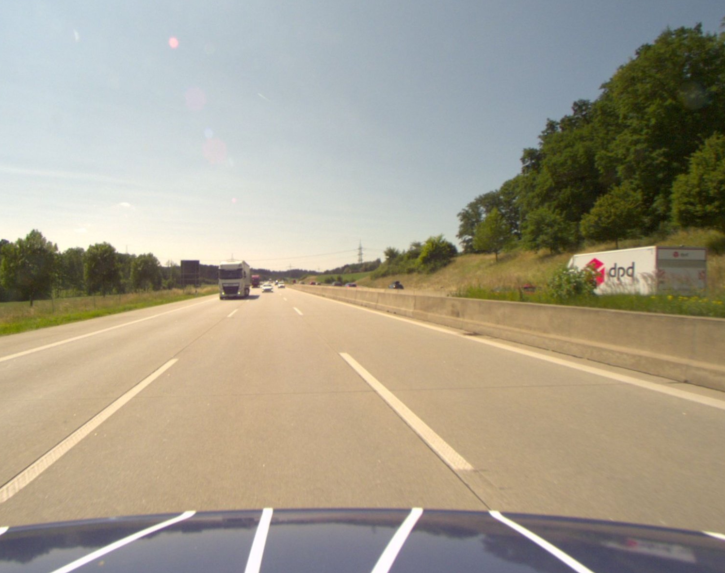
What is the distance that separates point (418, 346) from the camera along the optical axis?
1137 centimetres

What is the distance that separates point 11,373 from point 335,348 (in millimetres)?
7070

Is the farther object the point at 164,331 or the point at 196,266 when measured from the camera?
the point at 196,266

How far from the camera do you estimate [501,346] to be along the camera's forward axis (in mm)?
11436

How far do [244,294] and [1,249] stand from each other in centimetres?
2254

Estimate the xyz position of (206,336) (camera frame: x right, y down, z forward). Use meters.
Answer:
(-5.00, 1.60, 13.17)

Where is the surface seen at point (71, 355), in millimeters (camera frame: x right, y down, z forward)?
(-7108, 1697, 9482)

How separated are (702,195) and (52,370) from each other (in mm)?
47844

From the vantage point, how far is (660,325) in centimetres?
772

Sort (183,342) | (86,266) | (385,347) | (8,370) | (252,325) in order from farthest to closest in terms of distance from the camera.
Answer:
(86,266)
(252,325)
(183,342)
(385,347)
(8,370)

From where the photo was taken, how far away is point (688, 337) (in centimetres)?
727

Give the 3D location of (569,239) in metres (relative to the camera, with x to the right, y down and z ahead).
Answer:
(25.51, -6.00, 64.80)

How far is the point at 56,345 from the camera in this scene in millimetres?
11274

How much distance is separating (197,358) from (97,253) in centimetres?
4888

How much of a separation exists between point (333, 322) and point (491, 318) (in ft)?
21.7

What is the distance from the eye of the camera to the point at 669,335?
24.7 ft

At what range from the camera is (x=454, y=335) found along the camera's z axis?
44.3 feet

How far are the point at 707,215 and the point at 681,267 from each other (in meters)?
21.8

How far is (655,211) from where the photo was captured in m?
66.5

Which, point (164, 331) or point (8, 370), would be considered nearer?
point (8, 370)

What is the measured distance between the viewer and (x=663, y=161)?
62.7 m

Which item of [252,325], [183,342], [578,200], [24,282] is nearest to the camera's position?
[183,342]
